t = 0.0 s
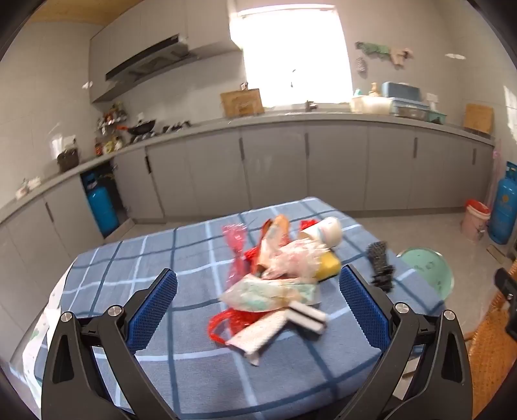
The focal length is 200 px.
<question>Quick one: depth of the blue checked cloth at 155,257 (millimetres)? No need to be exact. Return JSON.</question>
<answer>{"result_mm": 466}</answer>
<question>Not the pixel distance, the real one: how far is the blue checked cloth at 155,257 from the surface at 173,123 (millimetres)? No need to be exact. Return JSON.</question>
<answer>{"result_mm": 1792}</answer>
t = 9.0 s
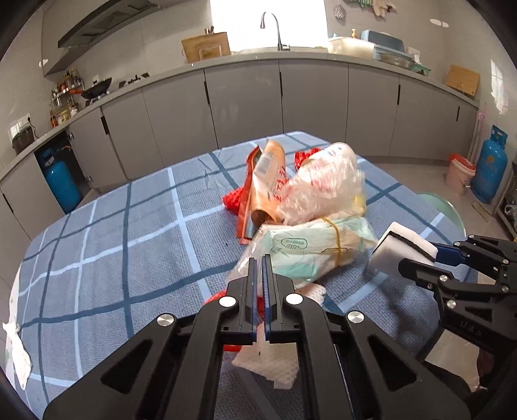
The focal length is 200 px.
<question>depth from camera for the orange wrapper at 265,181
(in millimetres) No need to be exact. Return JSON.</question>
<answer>{"result_mm": 265}</answer>
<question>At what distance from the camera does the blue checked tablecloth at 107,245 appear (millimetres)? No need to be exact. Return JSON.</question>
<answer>{"result_mm": 263}</answer>
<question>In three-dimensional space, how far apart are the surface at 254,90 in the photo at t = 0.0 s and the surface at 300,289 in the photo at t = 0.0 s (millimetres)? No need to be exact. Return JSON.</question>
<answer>{"result_mm": 1631}</answer>
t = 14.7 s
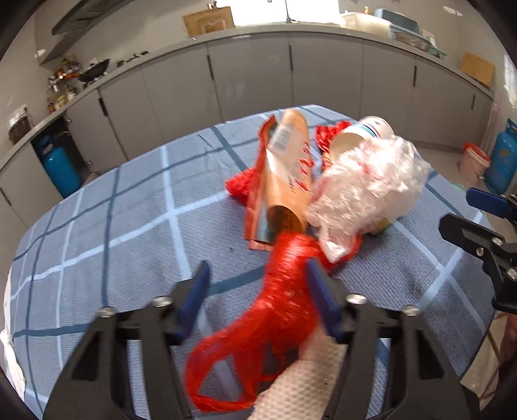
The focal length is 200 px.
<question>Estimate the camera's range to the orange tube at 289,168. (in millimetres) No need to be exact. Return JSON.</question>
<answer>{"result_mm": 175}</answer>
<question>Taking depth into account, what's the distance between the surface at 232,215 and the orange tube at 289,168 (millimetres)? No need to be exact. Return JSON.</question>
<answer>{"result_mm": 77}</answer>
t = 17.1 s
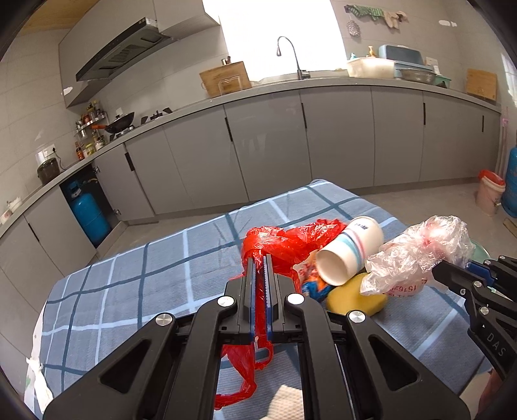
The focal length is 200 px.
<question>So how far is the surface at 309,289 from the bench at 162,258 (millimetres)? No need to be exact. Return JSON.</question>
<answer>{"result_mm": 295}</answer>
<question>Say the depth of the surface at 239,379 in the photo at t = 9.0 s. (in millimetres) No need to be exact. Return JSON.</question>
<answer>{"result_mm": 125}</answer>
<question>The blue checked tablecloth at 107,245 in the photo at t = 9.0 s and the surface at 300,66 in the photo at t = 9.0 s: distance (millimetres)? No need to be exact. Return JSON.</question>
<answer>{"result_mm": 1192}</answer>
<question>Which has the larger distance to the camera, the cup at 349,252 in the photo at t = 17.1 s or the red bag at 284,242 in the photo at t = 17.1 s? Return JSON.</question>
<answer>{"result": "cup"}</answer>
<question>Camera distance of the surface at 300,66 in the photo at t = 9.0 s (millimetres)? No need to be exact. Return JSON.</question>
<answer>{"result_mm": 888}</answer>
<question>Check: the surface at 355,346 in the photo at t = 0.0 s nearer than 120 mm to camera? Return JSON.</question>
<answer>{"result": false}</answer>
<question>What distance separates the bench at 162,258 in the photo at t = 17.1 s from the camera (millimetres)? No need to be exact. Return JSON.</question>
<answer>{"result_mm": 369}</answer>
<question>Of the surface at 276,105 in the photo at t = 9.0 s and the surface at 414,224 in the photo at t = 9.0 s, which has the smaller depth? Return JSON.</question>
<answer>{"result": "surface at 414,224 in the photo at t = 9.0 s"}</answer>
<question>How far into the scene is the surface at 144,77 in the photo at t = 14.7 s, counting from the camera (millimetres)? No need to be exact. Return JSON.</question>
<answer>{"result_mm": 844}</answer>
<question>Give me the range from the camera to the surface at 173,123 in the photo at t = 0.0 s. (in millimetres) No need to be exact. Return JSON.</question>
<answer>{"result_mm": 1799}</answer>
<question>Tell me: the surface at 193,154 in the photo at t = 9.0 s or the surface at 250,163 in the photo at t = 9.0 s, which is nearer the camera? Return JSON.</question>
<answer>{"result": "surface at 250,163 in the photo at t = 9.0 s"}</answer>
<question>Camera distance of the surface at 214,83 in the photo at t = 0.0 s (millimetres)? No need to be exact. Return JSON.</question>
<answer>{"result_mm": 1573}</answer>
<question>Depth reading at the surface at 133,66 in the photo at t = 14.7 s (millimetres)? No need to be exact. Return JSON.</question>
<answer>{"result_mm": 771}</answer>
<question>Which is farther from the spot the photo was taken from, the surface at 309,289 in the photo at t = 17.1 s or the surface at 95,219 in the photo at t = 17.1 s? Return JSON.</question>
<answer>{"result": "surface at 95,219 in the photo at t = 17.1 s"}</answer>
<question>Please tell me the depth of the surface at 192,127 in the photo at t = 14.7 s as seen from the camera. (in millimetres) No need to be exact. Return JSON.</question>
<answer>{"result_mm": 1128}</answer>
